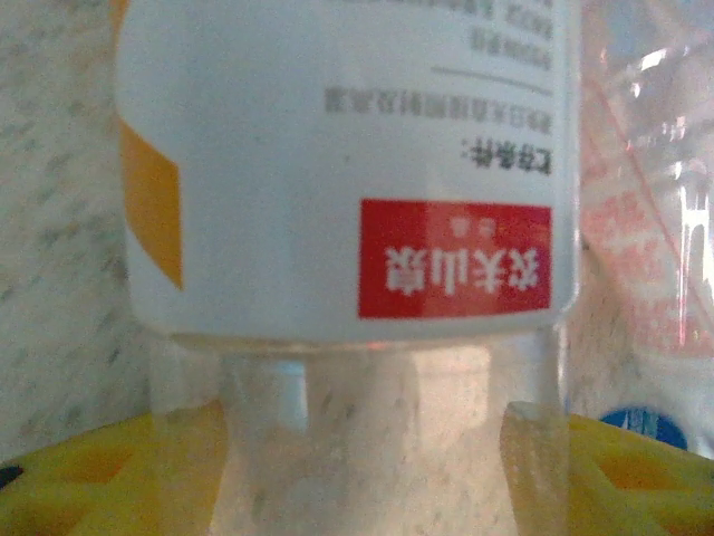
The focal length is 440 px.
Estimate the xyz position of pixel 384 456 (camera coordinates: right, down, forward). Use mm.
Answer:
(7, 51, 117)

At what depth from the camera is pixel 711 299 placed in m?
0.109

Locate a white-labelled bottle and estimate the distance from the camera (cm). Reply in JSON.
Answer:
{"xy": [347, 168], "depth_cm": 5.5}

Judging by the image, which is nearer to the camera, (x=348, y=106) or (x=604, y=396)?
(x=348, y=106)

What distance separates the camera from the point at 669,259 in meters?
0.108

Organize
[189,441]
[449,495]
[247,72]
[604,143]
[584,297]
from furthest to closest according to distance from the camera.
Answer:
[584,297] > [449,495] > [604,143] > [189,441] > [247,72]

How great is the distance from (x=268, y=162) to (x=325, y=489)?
8.8 centimetres

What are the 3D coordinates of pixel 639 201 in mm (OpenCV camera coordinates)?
(69, -16, 105)

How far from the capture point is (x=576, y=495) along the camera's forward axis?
0.066 m

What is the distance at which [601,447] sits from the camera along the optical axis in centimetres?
6.9

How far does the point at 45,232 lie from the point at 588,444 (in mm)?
104

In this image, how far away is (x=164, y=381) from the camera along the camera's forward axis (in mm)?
92

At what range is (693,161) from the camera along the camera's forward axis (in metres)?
0.099

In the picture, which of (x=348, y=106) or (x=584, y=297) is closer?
(x=348, y=106)

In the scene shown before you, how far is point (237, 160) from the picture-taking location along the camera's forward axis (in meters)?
0.056

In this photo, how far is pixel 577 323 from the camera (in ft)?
0.488

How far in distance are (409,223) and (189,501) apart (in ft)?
0.223
